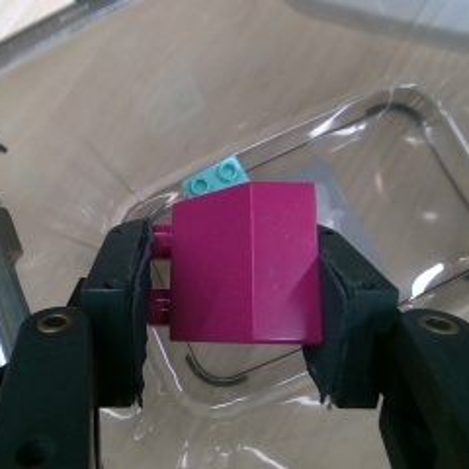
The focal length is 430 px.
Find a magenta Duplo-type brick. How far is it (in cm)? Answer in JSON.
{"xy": [249, 264], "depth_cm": 9.0}
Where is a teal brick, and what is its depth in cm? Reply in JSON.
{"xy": [215, 178], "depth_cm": 21.7}
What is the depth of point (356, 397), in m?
0.079
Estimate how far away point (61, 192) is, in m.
0.184
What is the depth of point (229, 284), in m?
0.091
